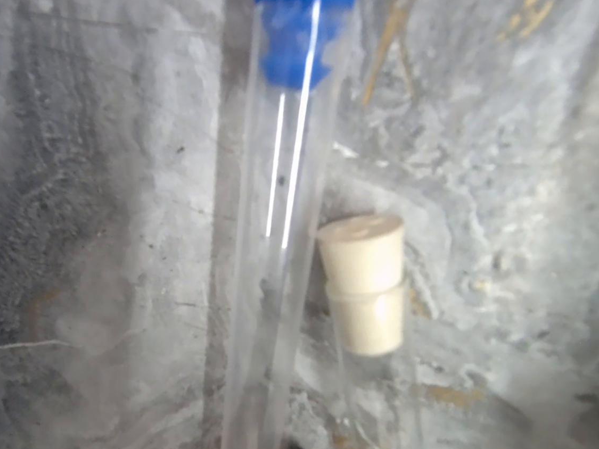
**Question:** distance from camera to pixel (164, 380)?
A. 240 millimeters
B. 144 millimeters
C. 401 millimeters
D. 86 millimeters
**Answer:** D. 86 millimeters

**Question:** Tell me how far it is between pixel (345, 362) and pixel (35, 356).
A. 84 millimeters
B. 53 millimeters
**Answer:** A. 84 millimeters

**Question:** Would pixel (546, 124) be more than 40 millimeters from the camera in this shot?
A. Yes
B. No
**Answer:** A. Yes

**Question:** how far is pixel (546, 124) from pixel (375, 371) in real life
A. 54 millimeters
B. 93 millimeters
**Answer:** A. 54 millimeters

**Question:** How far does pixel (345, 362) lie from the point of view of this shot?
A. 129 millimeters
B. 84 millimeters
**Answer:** B. 84 millimeters

